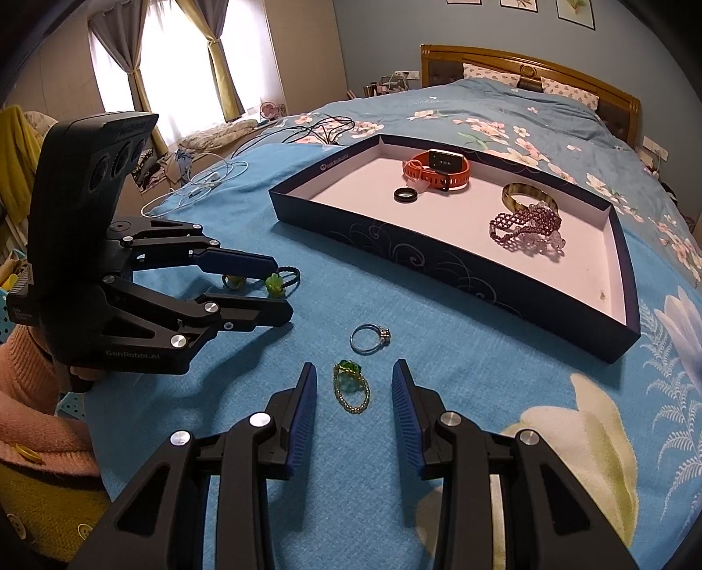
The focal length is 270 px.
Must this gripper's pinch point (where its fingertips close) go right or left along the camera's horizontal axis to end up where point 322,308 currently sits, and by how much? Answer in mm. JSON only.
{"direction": "left", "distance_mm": 20}

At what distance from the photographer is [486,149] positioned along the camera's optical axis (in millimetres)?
432

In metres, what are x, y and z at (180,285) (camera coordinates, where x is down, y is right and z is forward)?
(-0.016, -0.149, 0.201)

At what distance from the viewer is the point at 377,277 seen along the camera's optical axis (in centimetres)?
17.7

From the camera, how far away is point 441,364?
0.431 ft

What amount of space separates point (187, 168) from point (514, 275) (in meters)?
2.217

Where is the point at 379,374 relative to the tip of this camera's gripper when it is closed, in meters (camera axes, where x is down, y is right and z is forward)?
(-0.001, 0.012, 0.004)

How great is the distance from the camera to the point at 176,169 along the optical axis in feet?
4.943

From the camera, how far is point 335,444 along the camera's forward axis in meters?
0.112

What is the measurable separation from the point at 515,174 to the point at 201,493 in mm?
343

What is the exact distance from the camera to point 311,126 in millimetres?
847

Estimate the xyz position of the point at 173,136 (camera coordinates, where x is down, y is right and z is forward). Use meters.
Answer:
(-1.432, -1.530, 1.596)

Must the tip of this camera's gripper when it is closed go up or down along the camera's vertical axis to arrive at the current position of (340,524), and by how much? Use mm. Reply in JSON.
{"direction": "down", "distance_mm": 59}

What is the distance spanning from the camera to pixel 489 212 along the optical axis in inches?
8.33

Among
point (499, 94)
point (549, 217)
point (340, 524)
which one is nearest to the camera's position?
point (340, 524)

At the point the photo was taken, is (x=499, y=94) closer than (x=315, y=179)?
No

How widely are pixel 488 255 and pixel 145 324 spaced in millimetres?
211

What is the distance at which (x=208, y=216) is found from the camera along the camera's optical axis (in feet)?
0.916

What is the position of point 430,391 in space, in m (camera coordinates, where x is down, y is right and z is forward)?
(0.034, 0.030, 0.096)

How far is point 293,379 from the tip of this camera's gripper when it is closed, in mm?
34

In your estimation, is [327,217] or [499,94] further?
[499,94]

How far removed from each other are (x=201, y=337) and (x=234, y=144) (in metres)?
2.286

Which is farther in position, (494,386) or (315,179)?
(315,179)

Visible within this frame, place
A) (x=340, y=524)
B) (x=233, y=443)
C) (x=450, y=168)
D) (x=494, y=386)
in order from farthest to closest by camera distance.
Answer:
(x=450, y=168)
(x=494, y=386)
(x=340, y=524)
(x=233, y=443)

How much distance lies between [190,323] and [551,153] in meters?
0.919

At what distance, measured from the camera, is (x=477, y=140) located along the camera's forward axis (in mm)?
452

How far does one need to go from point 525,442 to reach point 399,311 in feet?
0.345
